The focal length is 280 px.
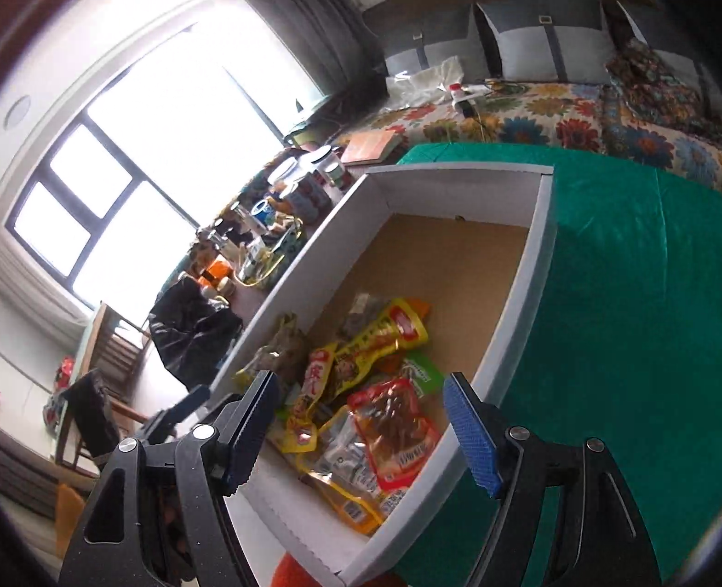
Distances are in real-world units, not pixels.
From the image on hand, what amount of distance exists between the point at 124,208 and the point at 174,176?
2.015 feet

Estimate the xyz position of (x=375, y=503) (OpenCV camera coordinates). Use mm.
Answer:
(15, 208, 225)

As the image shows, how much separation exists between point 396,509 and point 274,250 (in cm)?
66.2

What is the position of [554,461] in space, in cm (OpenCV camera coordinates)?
(5.9, 5.0, 5.9)

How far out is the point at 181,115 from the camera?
2.03 metres

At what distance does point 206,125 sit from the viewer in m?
2.27

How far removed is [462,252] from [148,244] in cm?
305.6

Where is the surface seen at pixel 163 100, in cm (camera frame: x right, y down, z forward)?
(-196.3, -196.2, 181.9)

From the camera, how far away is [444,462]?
16.8cm

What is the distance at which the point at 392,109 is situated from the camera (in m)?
1.15

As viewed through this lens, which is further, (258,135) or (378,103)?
(258,135)

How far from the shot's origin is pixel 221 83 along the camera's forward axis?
2.13 meters

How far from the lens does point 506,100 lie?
0.74 metres

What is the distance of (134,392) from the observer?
1.97 meters

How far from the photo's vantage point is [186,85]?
1.89 meters

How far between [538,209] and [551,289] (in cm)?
10.6

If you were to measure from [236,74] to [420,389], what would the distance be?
3356 millimetres

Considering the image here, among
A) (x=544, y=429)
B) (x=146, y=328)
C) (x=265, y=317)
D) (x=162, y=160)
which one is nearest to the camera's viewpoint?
(x=544, y=429)

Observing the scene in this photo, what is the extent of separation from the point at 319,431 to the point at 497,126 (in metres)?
0.92

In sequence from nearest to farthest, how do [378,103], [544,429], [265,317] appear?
[544,429], [265,317], [378,103]

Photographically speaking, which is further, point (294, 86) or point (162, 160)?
point (162, 160)

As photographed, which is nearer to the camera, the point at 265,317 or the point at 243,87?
the point at 265,317

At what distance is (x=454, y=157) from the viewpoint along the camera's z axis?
54.8 centimetres
